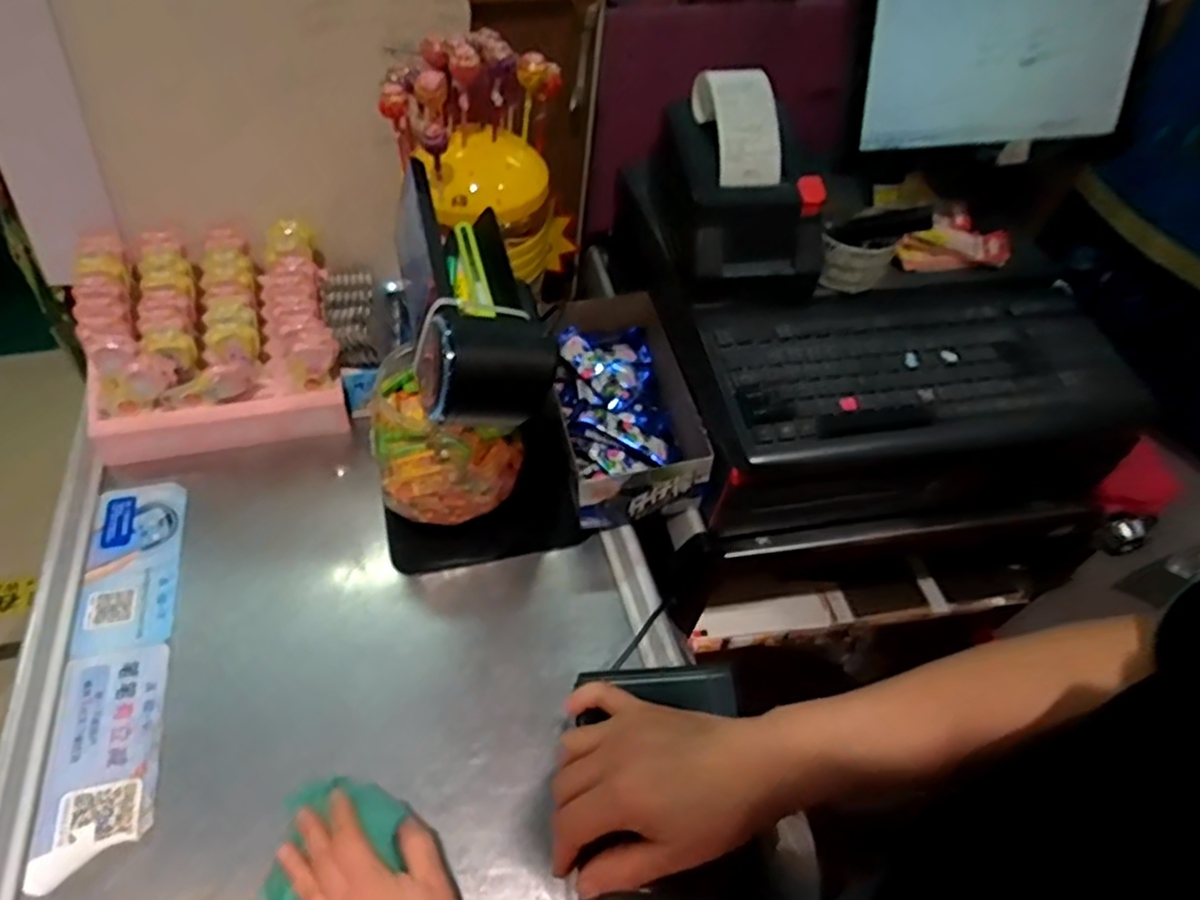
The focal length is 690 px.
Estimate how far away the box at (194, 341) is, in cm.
70.0
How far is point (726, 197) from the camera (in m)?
0.60
